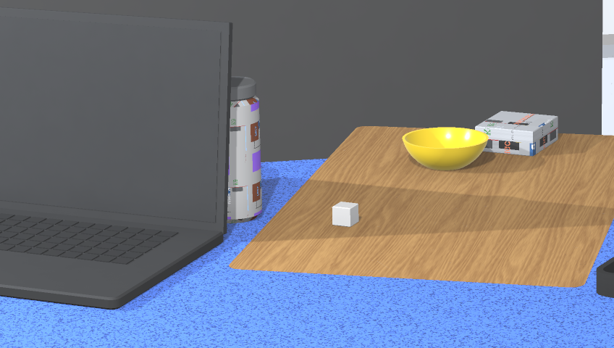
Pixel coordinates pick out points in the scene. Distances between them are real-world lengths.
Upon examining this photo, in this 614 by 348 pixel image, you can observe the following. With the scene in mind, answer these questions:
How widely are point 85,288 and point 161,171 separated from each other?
224 millimetres

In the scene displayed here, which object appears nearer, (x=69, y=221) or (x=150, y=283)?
(x=150, y=283)

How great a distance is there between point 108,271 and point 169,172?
0.173 metres

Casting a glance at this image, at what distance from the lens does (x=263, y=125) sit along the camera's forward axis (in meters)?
2.970

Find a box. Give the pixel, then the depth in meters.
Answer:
(519, 133), 2.642 meters

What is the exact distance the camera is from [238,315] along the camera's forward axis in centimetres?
212.7

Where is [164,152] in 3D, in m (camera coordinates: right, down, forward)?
(-0.144, -0.022, 2.360)

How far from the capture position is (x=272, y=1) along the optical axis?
2.930 m

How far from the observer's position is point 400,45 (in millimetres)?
2968

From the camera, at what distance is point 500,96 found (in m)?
3.004

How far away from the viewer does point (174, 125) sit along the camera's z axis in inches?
92.59

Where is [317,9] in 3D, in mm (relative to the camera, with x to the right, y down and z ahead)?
(13, -208, 2941)

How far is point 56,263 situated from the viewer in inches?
88.72

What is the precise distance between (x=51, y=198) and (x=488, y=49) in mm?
776

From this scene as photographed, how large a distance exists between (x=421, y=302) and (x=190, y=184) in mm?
319

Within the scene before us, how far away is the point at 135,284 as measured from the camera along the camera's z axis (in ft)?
7.165

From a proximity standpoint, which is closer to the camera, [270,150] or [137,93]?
[137,93]

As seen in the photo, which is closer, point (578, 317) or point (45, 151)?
point (578, 317)
